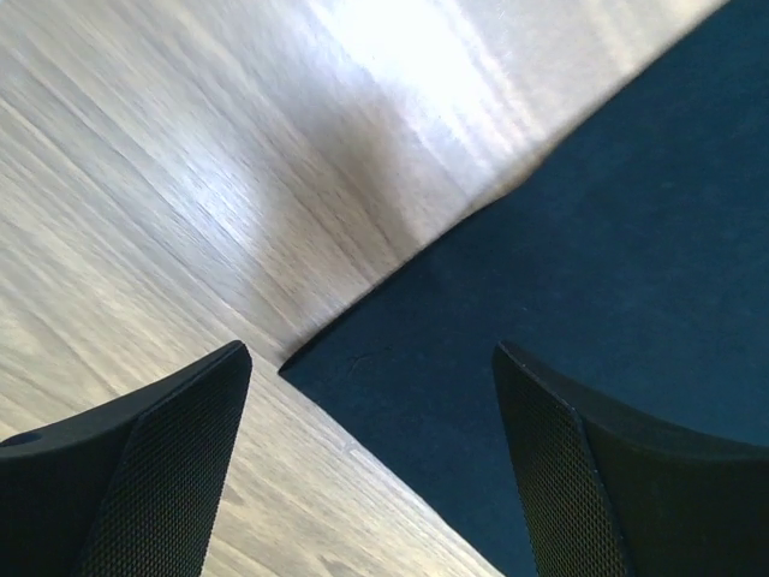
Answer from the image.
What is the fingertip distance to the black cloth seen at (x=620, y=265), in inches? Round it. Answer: 4 in
